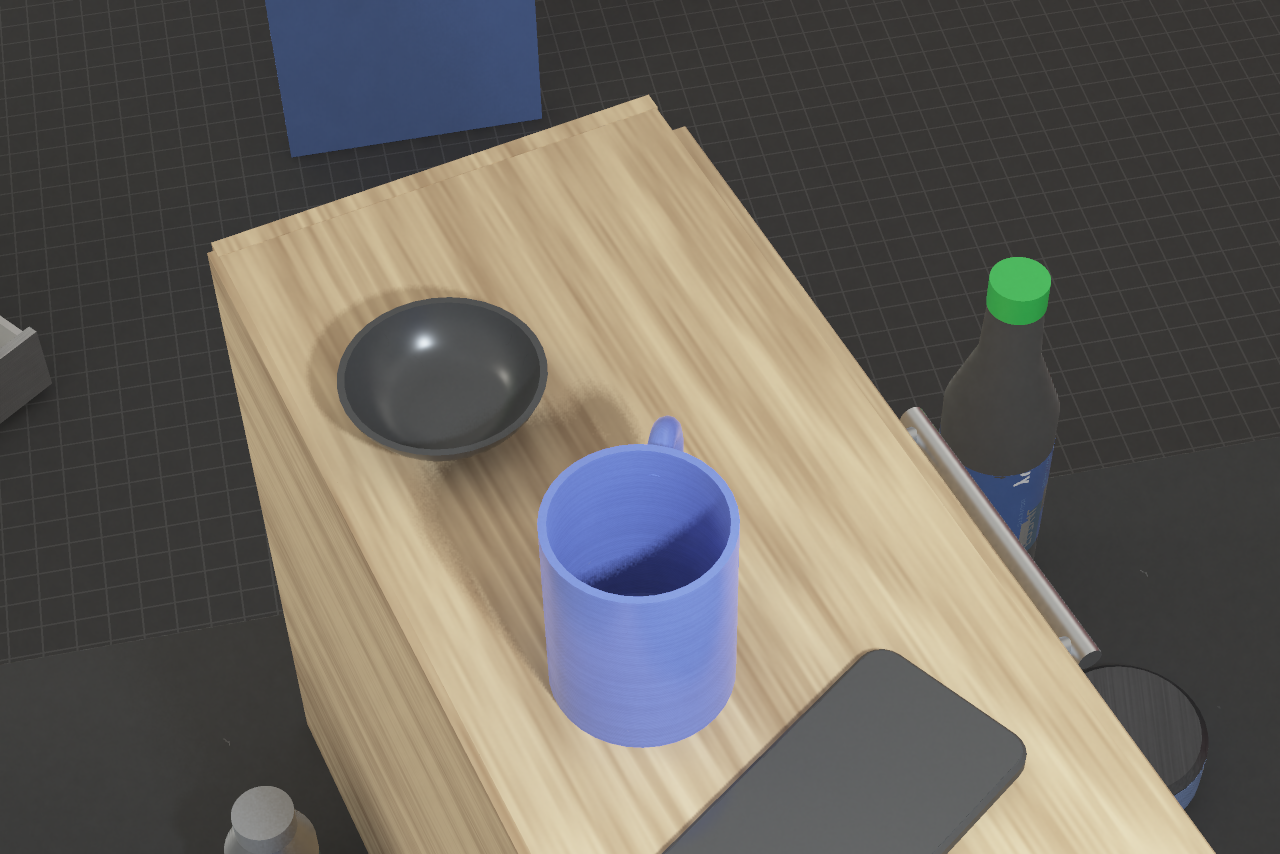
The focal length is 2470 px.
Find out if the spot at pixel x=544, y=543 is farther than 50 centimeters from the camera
Yes
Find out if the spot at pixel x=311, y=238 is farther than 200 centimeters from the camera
No
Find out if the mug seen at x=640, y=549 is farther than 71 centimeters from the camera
Yes
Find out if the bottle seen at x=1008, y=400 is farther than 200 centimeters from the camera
No
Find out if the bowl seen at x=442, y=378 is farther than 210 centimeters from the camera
No
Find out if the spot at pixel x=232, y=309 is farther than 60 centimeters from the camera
Yes
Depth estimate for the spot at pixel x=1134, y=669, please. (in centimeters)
About 129.2 centimeters from the camera.
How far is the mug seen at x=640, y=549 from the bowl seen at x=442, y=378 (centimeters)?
I get 13.7 centimeters.
